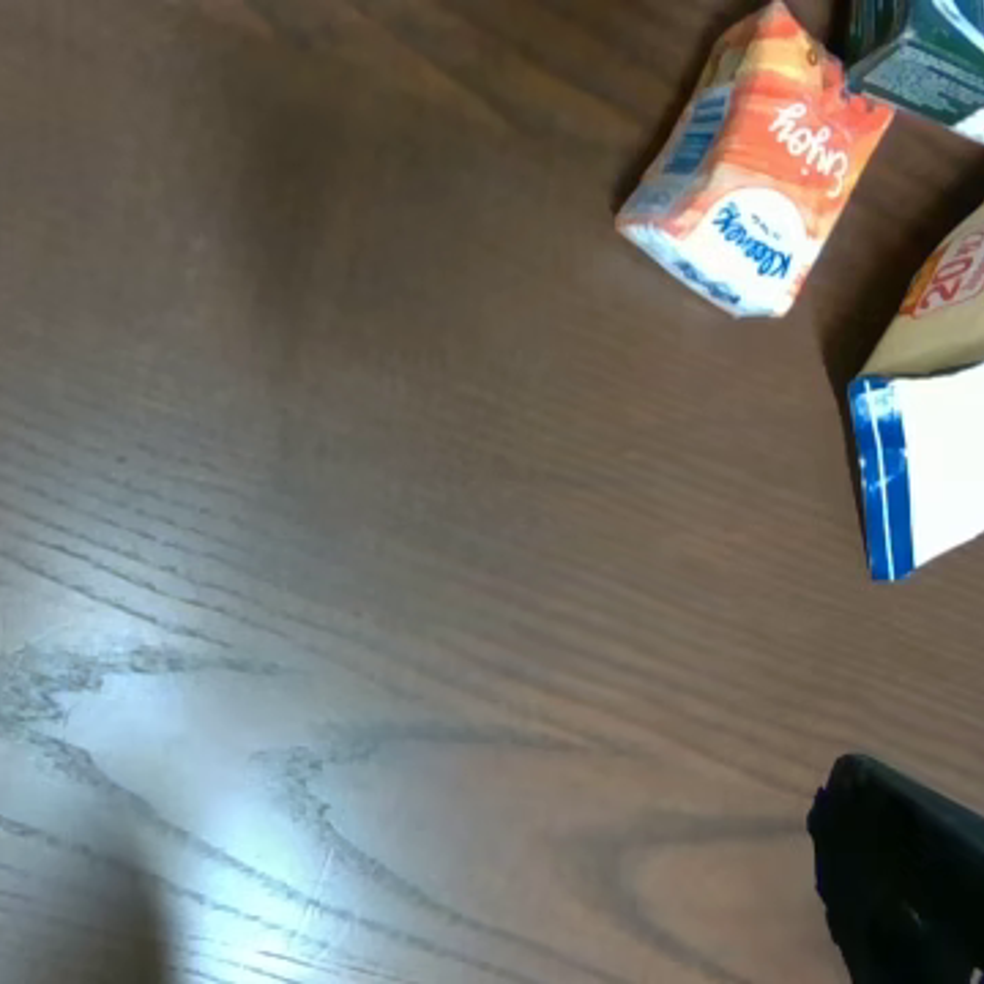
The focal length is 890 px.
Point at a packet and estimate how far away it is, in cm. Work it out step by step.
Position in the image: (736, 203)
Edge pixels: (681, 115), (840, 206)
Apparent span = √((840 - 681)² + (206 - 115)²) = 183 px
Physical span ≈ 5.2 cm
Depth = focal length · physical span / apparent span = 890 · 5.2 / 183 = 25.3 cm
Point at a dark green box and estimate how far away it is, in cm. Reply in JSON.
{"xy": [971, 64], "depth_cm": 23.8}
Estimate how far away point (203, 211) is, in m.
0.26
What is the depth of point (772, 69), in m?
0.24
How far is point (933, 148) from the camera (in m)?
0.28
